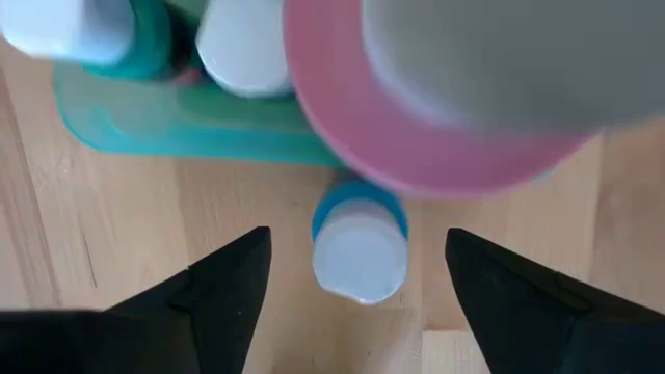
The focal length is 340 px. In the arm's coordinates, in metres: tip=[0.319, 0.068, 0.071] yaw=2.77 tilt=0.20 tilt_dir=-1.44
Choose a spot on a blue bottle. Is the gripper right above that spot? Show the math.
Blue bottle: at (357, 244)
Going straight down, the gripper lands at: (363, 241)
Error right in the picture ~ -0.001 m
Error up in the picture ~ 0.006 m
Picture right, in the arm's axes = (cos(yaw), sin(yaw)) = (cos(2.77), sin(2.77)) = (-0.932, 0.363)
Picture up, in the arm's axes = (-sin(yaw), cos(yaw)) = (-0.363, -0.932)
Move = error right * picture right + error up * picture up = -0.001 * (-0.932, 0.363) + 0.006 * (-0.363, -0.932) = (-0.001, -0.006) m
New position = tip + move = (0.319, 0.068) + (-0.001, -0.006) = (0.318, 0.062) m
Length of the move = sqrt((-0.001)**2 + (-0.006)**2) = 0.006 m
Lined up (within 0.02 m)? 0.006 < 0.02, so yes
